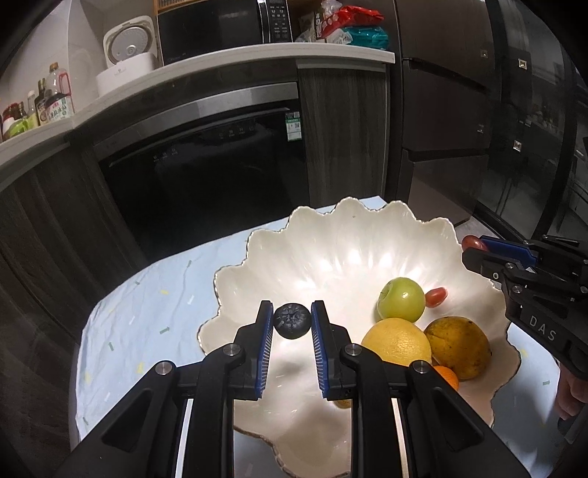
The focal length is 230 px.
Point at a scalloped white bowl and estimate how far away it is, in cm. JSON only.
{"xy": [337, 257], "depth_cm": 27.2}
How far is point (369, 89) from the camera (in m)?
0.56
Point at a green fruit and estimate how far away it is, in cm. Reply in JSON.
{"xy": [401, 299], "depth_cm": 17.9}
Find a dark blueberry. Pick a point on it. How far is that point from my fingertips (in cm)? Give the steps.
Where the fingertips would meet: pixel (291, 308), depth: about 13.1 cm
Dark blueberry: pixel (290, 317), depth: about 11.5 cm
Ahead = object depth - fingertip depth = 11.5 - 13.1 = -1.6 cm
Right of the fingertips: about 0.0 cm
Down from the fingertips: about 0.1 cm
Straight-line distance = sqrt(ahead^2 + right^2 + down^2) = sqrt((-1.6)^2 + 0.0^2 + 0.1^2) = 1.6 cm
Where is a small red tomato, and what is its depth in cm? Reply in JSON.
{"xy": [436, 296], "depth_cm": 20.4}
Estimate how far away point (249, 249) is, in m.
0.23
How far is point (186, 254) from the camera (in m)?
0.33
